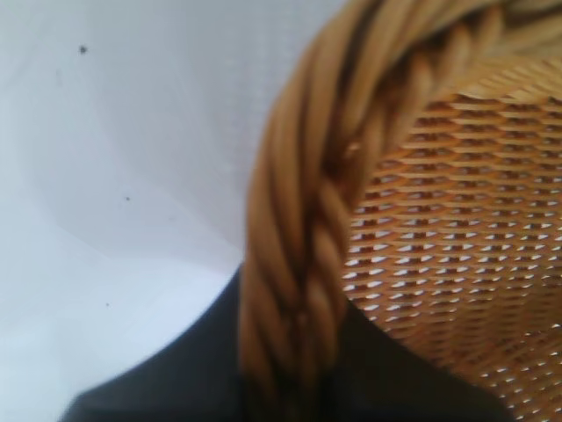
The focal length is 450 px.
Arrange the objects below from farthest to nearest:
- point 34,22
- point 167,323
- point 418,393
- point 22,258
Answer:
point 167,323, point 22,258, point 34,22, point 418,393

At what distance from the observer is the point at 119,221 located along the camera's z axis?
0.635ft

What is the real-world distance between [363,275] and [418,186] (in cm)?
3.7

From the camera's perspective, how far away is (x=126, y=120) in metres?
0.18

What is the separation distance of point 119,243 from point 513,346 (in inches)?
6.73

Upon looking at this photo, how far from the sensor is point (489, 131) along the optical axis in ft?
0.51

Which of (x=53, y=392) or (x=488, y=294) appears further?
(x=53, y=392)

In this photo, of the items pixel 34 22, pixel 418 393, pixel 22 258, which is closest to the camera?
pixel 418 393

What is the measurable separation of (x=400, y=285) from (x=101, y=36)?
0.14 m

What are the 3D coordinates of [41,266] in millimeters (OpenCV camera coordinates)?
(-101, 28, 188)

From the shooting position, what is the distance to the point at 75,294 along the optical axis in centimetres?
19.7

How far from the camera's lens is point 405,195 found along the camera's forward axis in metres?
0.15

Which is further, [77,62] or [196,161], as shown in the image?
[196,161]

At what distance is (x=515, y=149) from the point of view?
0.525ft

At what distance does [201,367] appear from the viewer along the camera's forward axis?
0.07m

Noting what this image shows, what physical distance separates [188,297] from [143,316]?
22mm

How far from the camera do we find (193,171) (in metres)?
0.20

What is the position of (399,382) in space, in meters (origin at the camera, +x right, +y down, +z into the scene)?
(0.015, 0.025, 0.063)

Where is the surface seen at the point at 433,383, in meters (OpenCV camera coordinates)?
(0.020, 0.025, 0.062)

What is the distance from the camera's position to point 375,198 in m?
0.15

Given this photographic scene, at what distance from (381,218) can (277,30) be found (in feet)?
0.30

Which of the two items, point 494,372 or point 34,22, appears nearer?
point 34,22

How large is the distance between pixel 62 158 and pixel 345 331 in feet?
0.47
